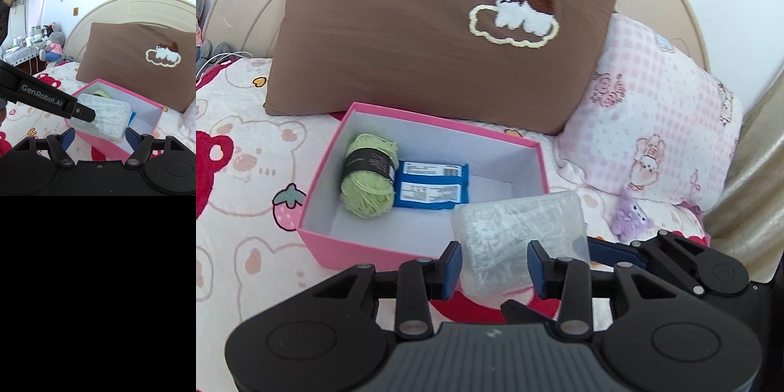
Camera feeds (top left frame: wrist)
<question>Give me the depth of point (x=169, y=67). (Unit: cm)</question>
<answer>36.7 cm</answer>
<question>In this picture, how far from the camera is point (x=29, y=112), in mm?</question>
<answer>446 mm</answer>
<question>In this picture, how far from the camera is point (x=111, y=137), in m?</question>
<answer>0.120 m</answer>
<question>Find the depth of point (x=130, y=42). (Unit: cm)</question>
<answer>45.8 cm</answer>
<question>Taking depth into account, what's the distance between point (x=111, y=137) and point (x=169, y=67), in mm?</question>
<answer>400 mm</answer>
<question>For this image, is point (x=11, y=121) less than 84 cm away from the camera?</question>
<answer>yes</answer>
